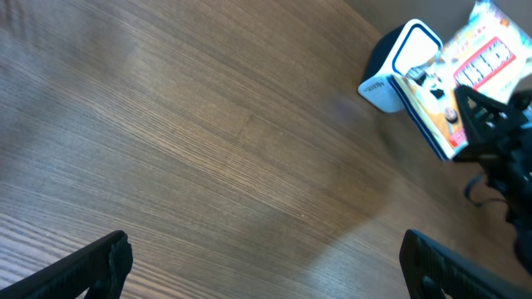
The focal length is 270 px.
fingers to the shared snack bag at 483,61 forward along the gripper's axis	294 mm.
left/right shift for the shared snack bag at 483,61	Right 283 mm.
in-hand camera vertical offset from the gripper axis to the shared snack bag at 483,61	Up 23 mm.
